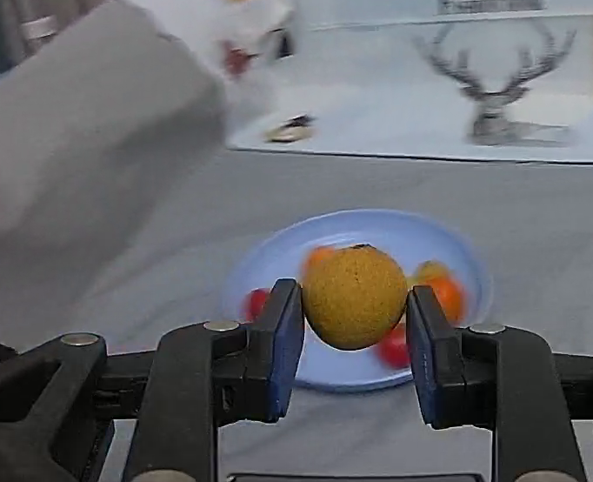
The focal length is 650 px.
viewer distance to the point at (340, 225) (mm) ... 564
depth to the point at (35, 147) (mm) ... 506
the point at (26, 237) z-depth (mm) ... 478
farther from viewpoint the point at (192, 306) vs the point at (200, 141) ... point at (200, 141)
